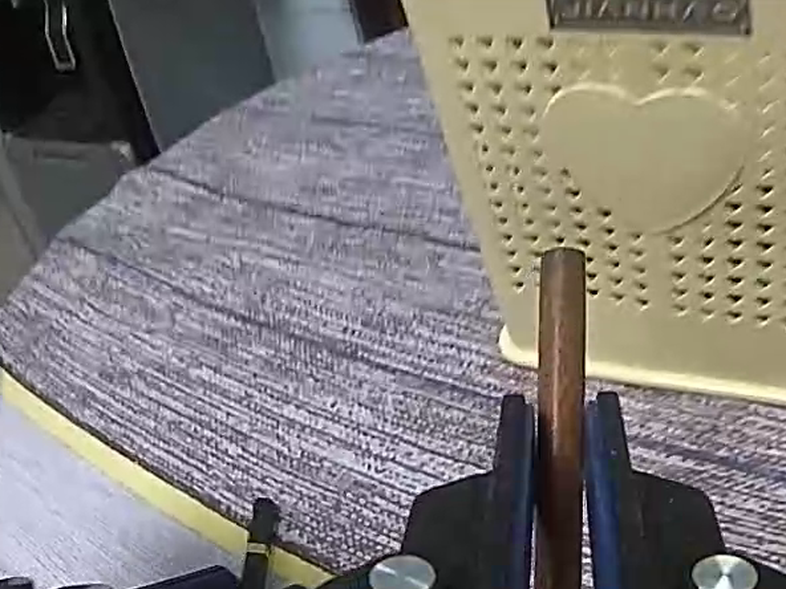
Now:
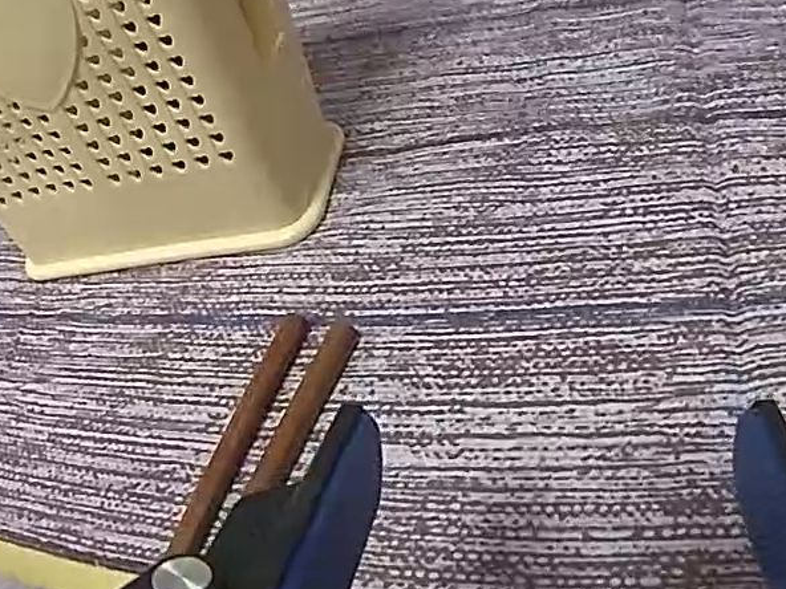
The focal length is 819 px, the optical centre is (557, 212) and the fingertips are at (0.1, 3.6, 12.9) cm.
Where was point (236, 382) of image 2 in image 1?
out of view
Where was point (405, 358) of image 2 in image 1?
out of view
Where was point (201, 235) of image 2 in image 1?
[738, 378]
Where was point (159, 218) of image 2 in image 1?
[704, 353]
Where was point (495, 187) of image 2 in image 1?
out of view
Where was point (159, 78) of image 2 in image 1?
out of view
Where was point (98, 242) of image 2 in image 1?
[619, 354]
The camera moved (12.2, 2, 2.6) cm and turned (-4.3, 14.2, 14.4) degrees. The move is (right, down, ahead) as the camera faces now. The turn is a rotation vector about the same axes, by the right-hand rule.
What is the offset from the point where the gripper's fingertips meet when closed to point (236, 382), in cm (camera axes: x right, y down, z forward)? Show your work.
Same point in image 1: out of view, so can't triangulate
Depth by eye: about 21.5 cm
Right of the camera: about -9.1 cm
Down from the camera: about 4.8 cm
From the fingertips = (right, down, depth) - fingertips = (-9.1, 4.8, 21.5) - (0.1, 3.6, 12.9) = (-9.2, 1.2, 8.6) cm
Between the fingers? no
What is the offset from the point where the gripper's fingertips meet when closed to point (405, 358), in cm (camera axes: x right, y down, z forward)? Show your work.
Same point in image 1: out of view, so can't triangulate
Depth by eye: about 21.1 cm
Right of the camera: about -4.0 cm
Down from the camera: about 3.9 cm
From the fingertips = (right, down, depth) - fingertips = (-4.0, 3.9, 21.1) - (0.1, 3.6, 12.9) = (-4.1, 0.3, 8.2) cm
Between the fingers? no
